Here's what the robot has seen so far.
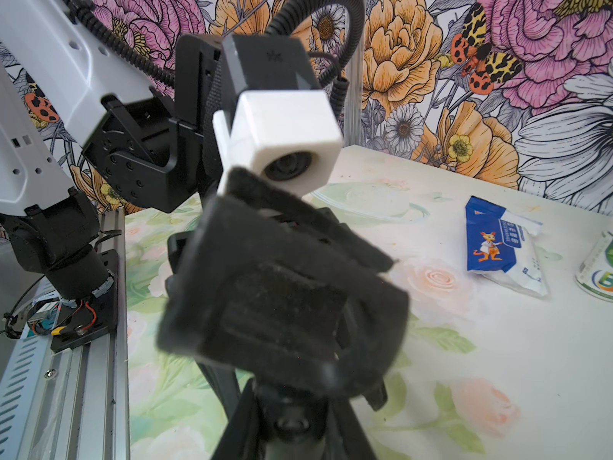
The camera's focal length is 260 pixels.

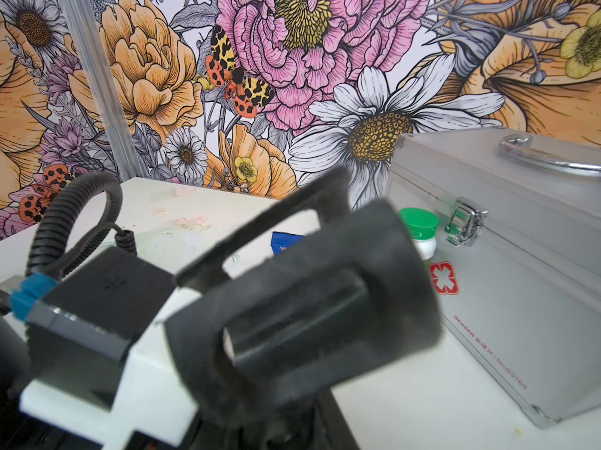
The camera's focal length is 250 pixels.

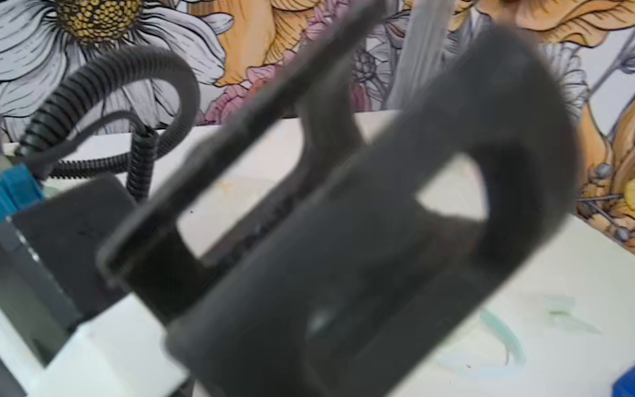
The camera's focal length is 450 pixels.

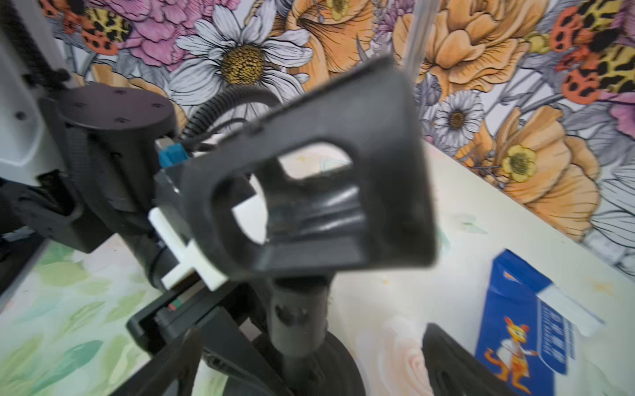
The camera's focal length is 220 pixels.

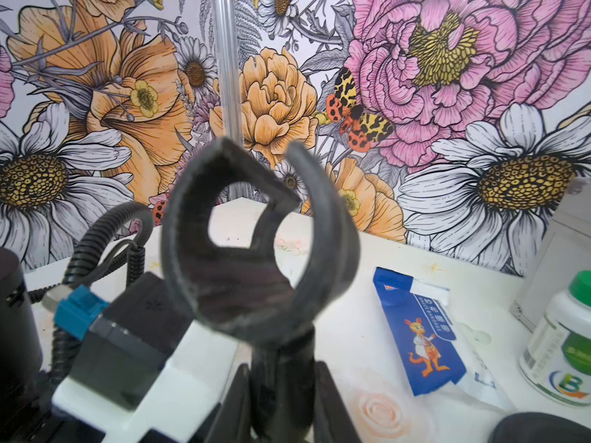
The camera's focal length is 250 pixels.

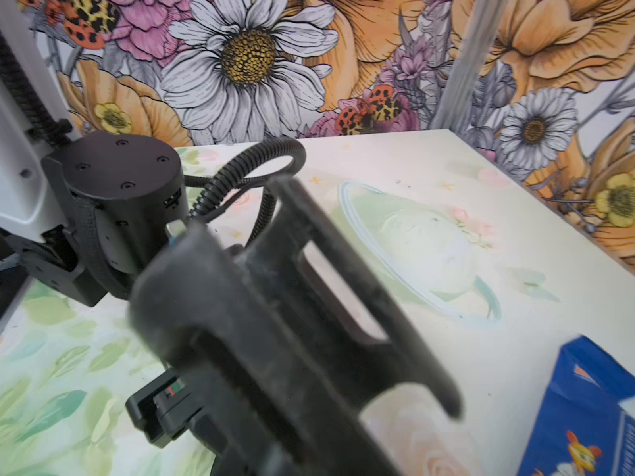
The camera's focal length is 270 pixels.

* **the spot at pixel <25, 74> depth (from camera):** 13 cm
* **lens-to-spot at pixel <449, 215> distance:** 42 cm
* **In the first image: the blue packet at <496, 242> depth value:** 34 cm
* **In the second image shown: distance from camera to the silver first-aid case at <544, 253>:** 21 cm
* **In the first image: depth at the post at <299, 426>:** 7 cm
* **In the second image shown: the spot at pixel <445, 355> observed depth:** 26 cm
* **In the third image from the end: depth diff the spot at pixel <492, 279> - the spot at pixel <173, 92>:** -26 cm
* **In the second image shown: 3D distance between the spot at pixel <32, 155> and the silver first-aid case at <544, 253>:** 78 cm
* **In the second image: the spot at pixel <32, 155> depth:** 46 cm
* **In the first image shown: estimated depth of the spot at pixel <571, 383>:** 23 cm
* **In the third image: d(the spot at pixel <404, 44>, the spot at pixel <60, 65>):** 48 cm
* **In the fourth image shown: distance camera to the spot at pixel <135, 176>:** 14 cm
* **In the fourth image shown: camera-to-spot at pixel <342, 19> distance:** 52 cm
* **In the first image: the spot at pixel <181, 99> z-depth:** 16 cm
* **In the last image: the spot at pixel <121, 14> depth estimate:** 41 cm
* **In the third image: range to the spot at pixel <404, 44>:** 75 cm
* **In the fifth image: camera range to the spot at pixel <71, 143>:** 43 cm
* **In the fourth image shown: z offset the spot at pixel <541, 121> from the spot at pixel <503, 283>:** 15 cm
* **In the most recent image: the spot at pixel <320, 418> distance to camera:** 6 cm
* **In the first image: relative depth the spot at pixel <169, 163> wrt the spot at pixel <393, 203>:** -32 cm
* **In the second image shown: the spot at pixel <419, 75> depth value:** 42 cm
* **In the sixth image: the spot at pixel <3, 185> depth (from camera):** 13 cm
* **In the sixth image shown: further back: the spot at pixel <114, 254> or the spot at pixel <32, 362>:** the spot at pixel <32, 362>
